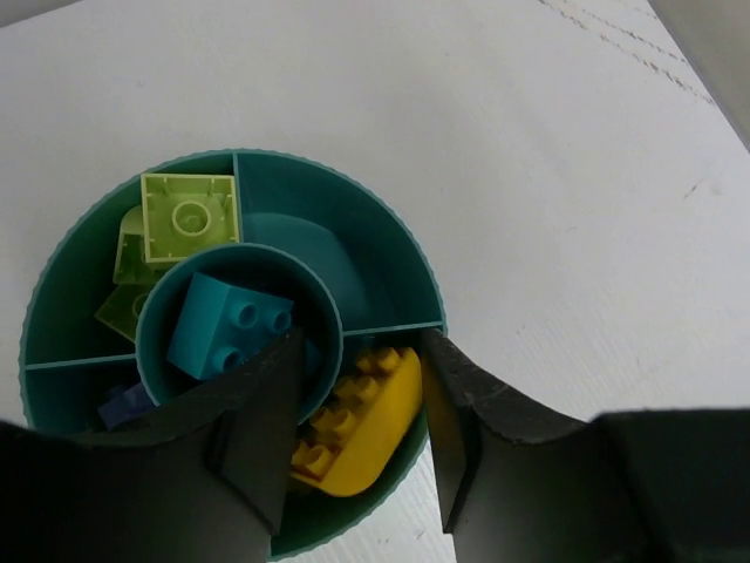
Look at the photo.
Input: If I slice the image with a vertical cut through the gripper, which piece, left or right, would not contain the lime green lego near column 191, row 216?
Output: Right.
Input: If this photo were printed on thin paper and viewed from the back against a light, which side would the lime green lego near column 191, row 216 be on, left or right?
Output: Right.
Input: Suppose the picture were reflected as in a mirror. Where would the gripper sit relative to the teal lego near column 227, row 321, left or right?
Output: Left.
